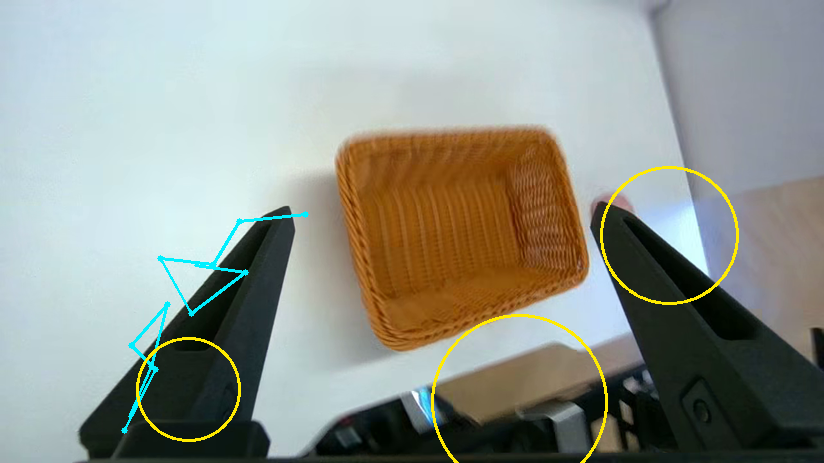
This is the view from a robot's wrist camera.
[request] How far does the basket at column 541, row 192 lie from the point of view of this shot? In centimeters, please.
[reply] 51.9
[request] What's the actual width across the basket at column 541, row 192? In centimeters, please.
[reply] 20.0
